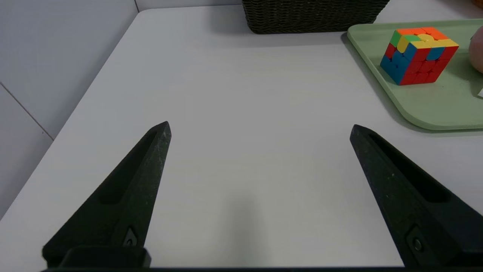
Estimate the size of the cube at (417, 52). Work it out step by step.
Real size ≈ 9.1 cm
Edge pixels: (396, 84), (435, 27)
Apparent size = √((435 − 396)² + (84 − 27)²) = 69 px
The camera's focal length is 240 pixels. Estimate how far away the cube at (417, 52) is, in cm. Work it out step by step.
Depth = focal length × real size ÷ apparent size = 240 × 9.1 ÷ 69 = 31.7 cm
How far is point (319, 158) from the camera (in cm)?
26.0
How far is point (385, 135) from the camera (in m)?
0.279
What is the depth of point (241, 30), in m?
0.477
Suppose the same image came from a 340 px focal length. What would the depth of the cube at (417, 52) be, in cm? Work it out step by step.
Depth = focal length × real size ÷ apparent size = 340 × 9.1 ÷ 69 = 44.8 cm
